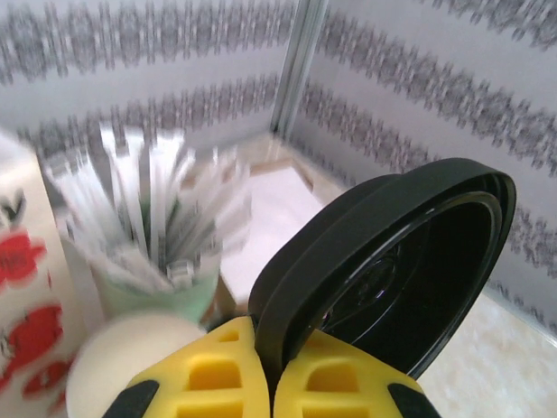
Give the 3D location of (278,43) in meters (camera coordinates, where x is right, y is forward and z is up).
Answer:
(0.000, 0.663, 0.307)

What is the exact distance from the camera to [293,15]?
0.65 m

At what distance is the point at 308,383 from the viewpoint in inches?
2.63

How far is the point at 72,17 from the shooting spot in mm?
394

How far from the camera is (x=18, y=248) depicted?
0.632ft

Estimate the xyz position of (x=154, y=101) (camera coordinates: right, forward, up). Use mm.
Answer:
(-190, 541, 165)

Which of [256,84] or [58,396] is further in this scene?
[256,84]

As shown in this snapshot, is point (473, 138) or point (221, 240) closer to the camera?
point (221, 240)

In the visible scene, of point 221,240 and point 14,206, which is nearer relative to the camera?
point 14,206

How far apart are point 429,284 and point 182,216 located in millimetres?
242

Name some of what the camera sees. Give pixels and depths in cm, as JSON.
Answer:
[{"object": "black plastic lid", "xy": [394, 266], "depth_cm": 11.9}]

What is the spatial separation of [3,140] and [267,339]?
0.624ft

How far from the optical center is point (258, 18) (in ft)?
1.94

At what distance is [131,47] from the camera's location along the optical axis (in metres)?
0.46

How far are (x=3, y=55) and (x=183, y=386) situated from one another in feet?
1.49

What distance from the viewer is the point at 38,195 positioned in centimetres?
18.4

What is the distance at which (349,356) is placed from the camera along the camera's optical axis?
0.242ft

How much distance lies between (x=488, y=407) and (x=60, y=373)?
1.501 ft
